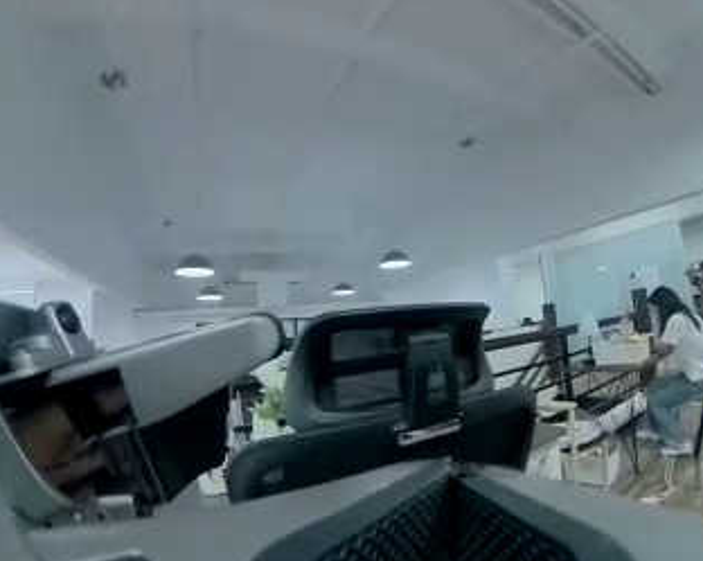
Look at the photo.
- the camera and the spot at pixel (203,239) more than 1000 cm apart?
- Nope.
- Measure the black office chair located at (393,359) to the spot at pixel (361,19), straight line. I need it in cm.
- 281.4 cm.
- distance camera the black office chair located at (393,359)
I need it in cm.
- 46.6 cm.
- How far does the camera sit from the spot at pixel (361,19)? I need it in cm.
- 231.3 cm.
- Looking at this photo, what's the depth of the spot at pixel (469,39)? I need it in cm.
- 238.7 cm.
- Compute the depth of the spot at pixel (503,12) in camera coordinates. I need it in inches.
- 80.7 in.
